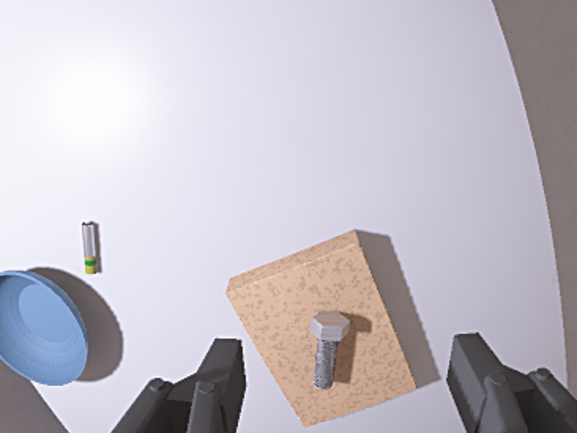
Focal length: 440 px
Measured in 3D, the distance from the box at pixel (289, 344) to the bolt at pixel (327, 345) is 0.035 m.
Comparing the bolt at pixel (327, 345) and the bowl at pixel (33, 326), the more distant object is the bowl.
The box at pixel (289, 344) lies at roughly 0.336 m from the camera.
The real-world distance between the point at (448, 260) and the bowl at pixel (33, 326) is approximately 0.385 m.
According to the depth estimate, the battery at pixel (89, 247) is 0.335 m from the camera.
